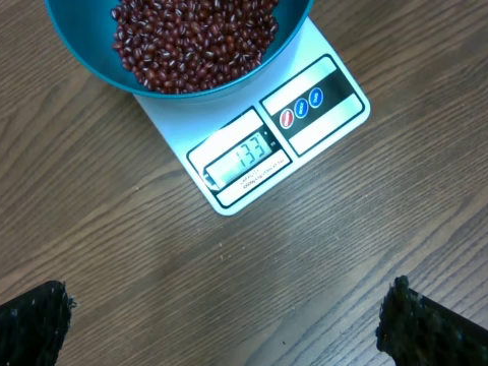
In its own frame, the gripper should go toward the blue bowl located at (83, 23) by 10cm to the left and 7cm up.
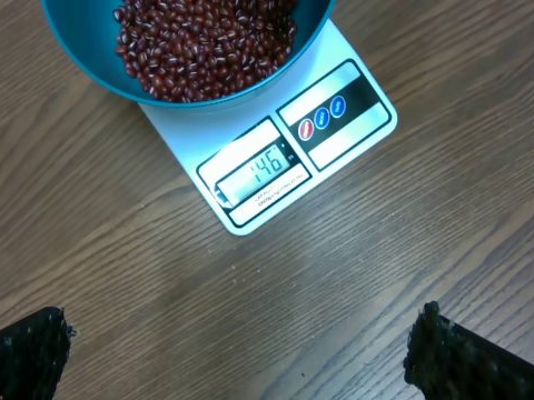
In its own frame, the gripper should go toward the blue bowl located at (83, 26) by 10cm to the left and 7cm up.
